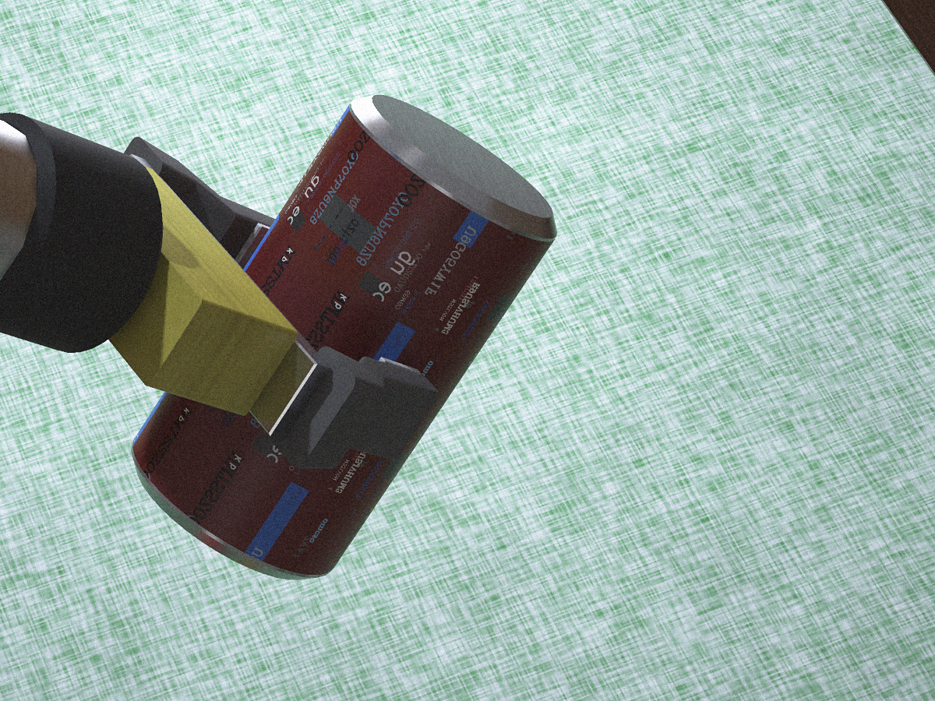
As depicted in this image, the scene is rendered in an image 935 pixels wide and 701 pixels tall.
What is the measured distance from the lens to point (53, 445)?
1.172 meters

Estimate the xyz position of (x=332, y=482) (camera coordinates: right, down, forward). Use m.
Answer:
(-0.036, 0.035, 0.768)

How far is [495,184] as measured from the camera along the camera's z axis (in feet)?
2.510

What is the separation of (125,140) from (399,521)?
23.6cm

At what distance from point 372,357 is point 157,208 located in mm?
79

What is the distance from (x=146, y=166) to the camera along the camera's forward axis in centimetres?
77.9

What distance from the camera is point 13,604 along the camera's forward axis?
1127 millimetres

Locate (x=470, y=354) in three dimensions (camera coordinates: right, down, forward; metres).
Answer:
(0.001, 0.001, 0.773)

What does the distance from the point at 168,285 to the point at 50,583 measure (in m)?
0.451

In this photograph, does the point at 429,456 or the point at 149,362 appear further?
the point at 429,456

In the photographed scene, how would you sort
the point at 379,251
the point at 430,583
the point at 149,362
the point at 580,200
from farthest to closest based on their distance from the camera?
the point at 580,200 → the point at 430,583 → the point at 379,251 → the point at 149,362

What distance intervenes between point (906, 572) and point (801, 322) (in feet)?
0.423

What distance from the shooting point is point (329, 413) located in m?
0.712

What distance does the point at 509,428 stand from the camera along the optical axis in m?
1.178

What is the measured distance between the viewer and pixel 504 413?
1183 mm

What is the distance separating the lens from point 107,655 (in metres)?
1.113

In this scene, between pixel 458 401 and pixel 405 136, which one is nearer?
pixel 405 136
